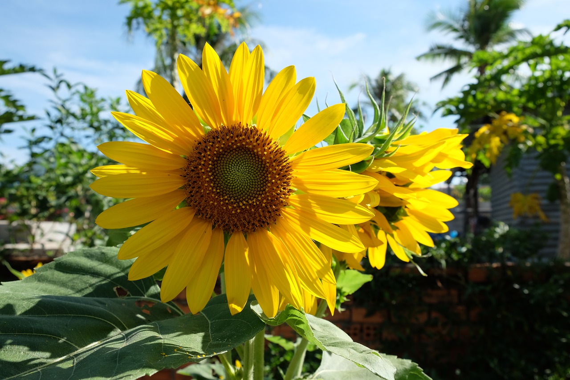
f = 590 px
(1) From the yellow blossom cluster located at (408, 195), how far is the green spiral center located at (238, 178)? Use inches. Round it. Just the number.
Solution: 5
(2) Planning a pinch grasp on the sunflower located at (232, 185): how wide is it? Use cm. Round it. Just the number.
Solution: 18
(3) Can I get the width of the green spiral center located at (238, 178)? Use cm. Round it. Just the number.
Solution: 7
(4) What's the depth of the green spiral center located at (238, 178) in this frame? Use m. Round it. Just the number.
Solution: 0.43
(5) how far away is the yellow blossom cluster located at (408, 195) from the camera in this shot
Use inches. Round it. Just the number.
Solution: 16
